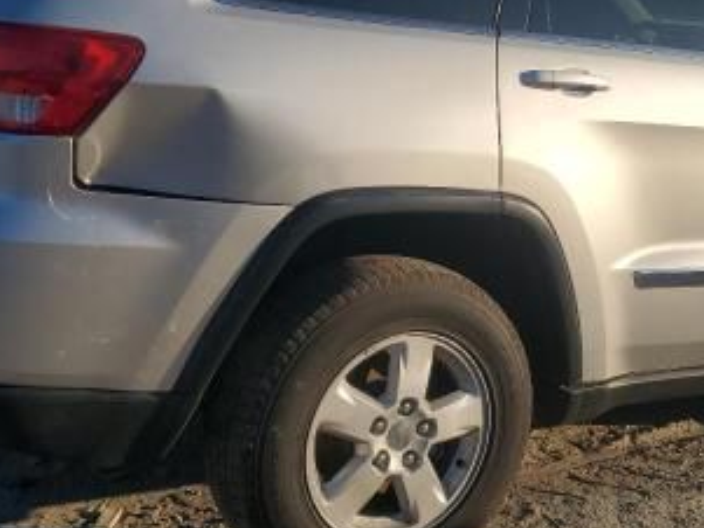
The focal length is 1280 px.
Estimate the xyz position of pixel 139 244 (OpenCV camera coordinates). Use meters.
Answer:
(-0.47, -0.05, 2.88)

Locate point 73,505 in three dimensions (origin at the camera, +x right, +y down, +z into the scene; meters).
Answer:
(-0.83, 0.72, 3.94)

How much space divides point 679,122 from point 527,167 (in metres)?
0.58

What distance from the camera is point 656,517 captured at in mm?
3859

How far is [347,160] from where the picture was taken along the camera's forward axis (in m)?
3.04

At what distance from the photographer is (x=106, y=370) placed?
2.95 meters

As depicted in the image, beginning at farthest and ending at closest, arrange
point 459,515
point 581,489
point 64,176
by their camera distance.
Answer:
point 581,489 > point 459,515 > point 64,176

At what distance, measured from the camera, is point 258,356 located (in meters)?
3.06

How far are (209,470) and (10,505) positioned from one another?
106 centimetres

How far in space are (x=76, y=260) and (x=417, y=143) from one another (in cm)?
86

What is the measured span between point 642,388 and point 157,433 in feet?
4.87

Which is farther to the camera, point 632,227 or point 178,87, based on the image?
point 632,227

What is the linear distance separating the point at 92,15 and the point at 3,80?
0.79 ft

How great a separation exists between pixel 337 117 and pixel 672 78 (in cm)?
112

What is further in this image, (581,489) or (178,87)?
(581,489)

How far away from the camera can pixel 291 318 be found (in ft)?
10.0

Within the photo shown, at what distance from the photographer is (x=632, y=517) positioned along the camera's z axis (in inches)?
152

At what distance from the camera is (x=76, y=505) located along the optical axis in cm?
394

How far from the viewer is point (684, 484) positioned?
4128mm

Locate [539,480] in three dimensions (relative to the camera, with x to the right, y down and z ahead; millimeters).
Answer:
(614, 709, 4188)

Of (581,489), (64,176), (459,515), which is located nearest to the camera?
(64,176)

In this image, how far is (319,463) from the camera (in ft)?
10.9

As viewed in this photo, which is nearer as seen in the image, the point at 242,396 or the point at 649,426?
the point at 242,396
